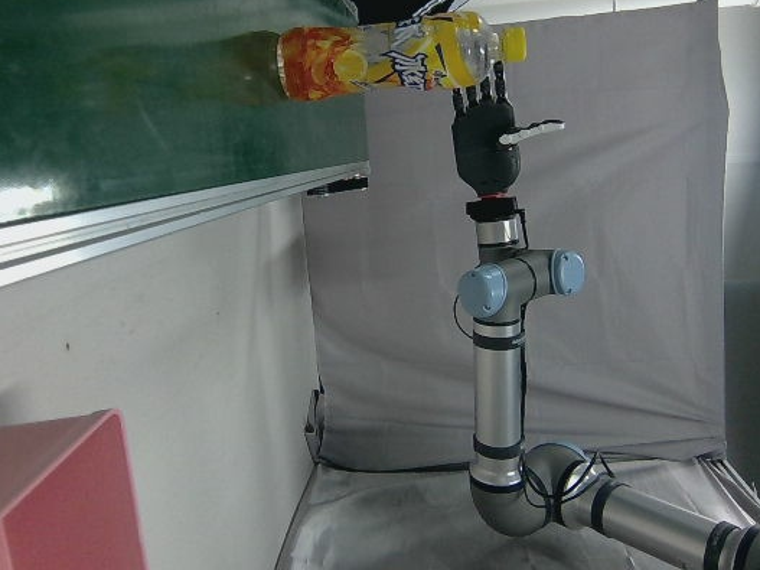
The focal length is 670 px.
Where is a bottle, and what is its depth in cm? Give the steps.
Pixel: (440, 51)
Edges: (399, 22), (405, 86)
Apparent size = sqrt((405 - 399)^2 + (86 - 22)^2) = 64 px
Real size ≈ 5.7 cm
Distance from the camera = focal length * real size / apparent size = 670 * 5.7 / 64 = 59.7 cm
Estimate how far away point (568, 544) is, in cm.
121.3
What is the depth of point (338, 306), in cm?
155.5
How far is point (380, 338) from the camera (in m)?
1.55
